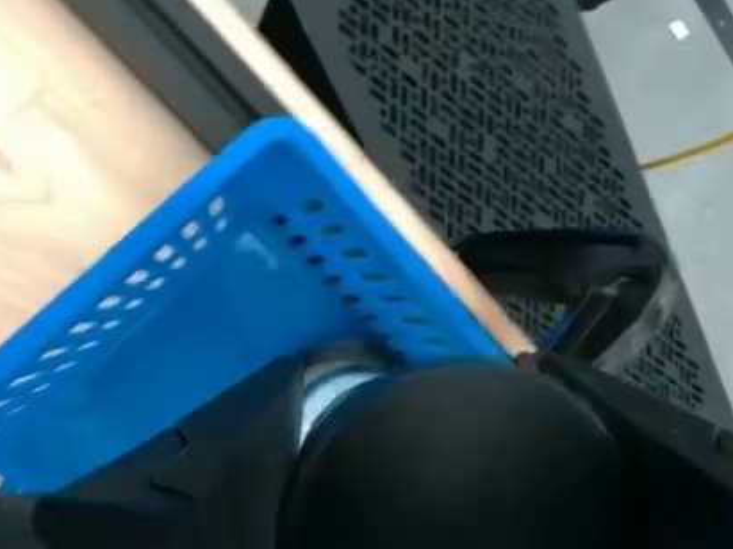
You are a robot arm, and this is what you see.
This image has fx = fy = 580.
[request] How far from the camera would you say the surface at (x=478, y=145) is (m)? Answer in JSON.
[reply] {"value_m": 0.478}
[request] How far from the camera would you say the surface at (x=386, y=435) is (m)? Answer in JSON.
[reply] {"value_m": 0.071}
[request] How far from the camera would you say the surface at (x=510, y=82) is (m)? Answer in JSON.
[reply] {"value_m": 0.483}
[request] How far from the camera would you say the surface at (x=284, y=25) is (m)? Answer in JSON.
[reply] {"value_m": 0.440}
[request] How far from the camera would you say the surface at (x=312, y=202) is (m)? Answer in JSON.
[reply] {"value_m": 0.123}
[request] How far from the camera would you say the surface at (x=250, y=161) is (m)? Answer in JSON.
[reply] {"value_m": 0.106}
